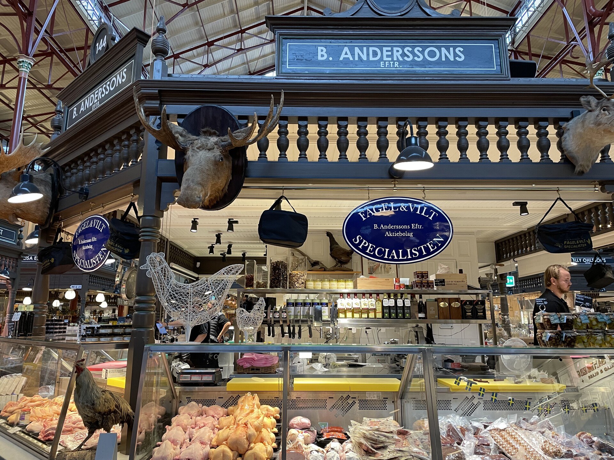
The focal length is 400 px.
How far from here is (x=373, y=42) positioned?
4.02m

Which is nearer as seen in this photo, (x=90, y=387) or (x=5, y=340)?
(x=90, y=387)

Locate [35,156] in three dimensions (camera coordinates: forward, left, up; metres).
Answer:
(4.96, 3.36, 0.91)

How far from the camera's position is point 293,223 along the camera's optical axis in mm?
3850

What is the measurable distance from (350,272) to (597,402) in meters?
6.54

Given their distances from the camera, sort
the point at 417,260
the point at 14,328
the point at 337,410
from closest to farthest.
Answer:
the point at 337,410, the point at 417,260, the point at 14,328

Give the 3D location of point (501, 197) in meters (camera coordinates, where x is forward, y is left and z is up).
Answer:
(4.44, -2.16, 0.36)

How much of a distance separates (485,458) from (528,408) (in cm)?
54

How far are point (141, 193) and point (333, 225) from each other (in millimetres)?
6556

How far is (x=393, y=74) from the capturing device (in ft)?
12.8

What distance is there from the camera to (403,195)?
4.57m

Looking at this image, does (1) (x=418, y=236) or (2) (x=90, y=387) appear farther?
(1) (x=418, y=236)

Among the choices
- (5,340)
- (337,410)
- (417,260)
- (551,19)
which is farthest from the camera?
(551,19)

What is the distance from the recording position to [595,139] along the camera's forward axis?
11.4 feet

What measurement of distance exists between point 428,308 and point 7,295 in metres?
18.0

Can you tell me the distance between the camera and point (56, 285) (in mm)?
15258

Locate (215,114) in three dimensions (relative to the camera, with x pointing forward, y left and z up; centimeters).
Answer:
(365, 84, 105)

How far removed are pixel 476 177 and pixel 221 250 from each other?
1245 cm

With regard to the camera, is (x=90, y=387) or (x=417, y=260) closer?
(x=90, y=387)

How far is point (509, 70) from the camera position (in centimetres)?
403

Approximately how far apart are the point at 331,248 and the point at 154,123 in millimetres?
6393

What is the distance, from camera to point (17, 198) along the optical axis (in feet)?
12.1

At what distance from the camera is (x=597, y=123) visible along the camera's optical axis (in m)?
3.41
